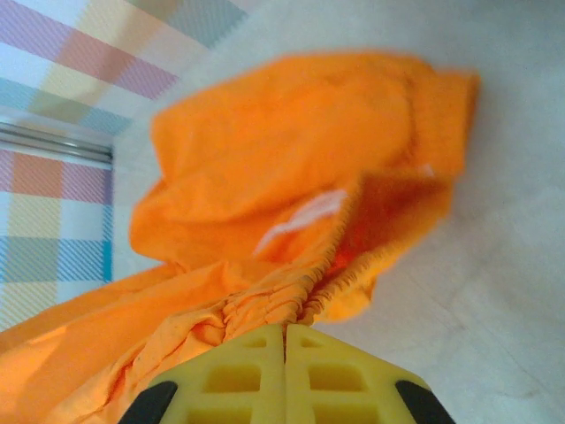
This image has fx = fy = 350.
[INFO] range to point column 514, row 124: 24.9 centimetres
[INFO] extra camera distance point column 202, row 107 compared to point column 395, row 15: 14.7 centimetres
[INFO] viewer distance to the white drawstring @ column 301, row 213: 31.3 centimetres
[INFO] point column 157, row 385 z-depth: 6.2 centimetres
[INFO] point column 142, row 148 camera depth: 65.2 centimetres
[INFO] further back: point column 400, row 32 or point column 221, row 347: point column 400, row 32
